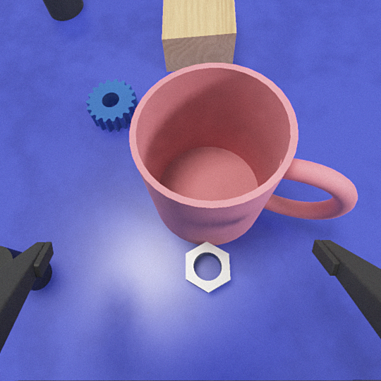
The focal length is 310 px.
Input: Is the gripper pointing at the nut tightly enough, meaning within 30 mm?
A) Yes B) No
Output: B
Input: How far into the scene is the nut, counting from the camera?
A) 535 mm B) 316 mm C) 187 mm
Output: C
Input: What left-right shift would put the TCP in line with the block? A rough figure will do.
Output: right 19 mm
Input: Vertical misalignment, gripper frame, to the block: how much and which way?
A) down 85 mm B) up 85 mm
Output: B
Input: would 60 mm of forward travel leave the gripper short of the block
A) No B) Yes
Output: B
